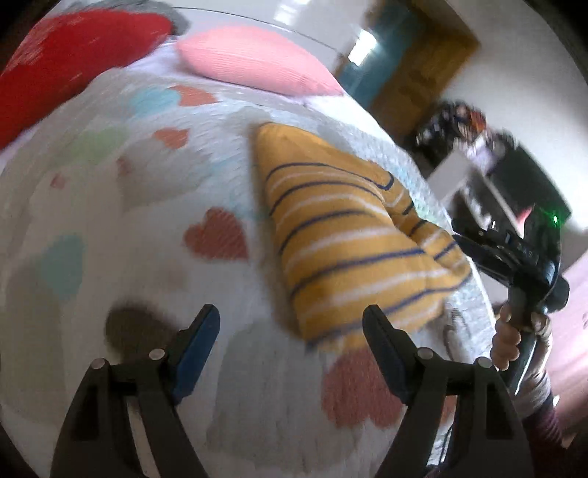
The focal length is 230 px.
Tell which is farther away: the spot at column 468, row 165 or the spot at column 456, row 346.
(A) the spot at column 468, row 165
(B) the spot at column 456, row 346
A
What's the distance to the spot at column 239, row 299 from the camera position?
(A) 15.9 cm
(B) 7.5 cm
A
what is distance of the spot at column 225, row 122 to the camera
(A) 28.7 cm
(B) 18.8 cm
A
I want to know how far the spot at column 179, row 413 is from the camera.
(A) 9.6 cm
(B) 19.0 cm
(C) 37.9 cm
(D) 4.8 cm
A
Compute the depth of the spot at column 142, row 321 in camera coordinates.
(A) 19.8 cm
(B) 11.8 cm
B
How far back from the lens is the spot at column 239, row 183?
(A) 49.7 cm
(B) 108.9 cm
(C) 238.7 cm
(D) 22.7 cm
D
